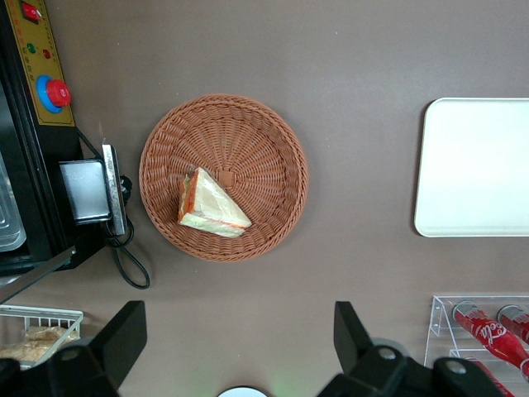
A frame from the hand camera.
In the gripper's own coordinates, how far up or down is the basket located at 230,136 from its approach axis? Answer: Go 4.0 in up.
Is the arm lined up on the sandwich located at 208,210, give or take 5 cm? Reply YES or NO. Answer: NO
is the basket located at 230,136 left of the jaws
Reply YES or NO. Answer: YES
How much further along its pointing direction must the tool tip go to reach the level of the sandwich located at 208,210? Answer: 13.7 in forward.
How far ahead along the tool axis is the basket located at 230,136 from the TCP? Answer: Estimated 17.1 in.
